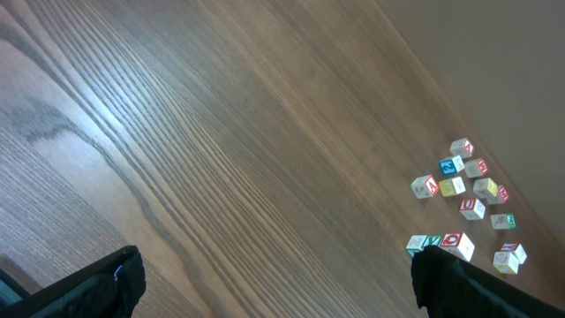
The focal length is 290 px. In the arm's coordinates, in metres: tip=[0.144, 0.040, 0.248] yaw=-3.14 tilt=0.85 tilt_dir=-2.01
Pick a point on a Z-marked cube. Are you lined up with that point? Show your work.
Z-marked cube: pixel (455, 244)
Going straight down, the gripper lands at: (178, 248)
Gap right in the image ~ 0.372 m
Gap up in the image ~ 0.009 m
Image right, in the arm's axes = (cos(yaw), sin(yaw)) = (cos(-3.14), sin(-3.14)) = (-1.000, -0.002)
Image up, in the arm's axes = (-sin(yaw), cos(yaw)) = (0.002, -1.000)
Move = gap right * image right + gap up * image up = 0.372 * (-1.000, -0.002) + 0.009 * (0.002, -1.000) = (-0.372, -0.010) m
New position = tip + move = (0.144, 0.040) + (-0.372, -0.010) = (-0.228, 0.030) m
Length of the move = sqrt((-0.372)**2 + (-0.010)**2) = 0.372 m
Lined up (within 0.02 m)? 0.372 >= 0.02, so no
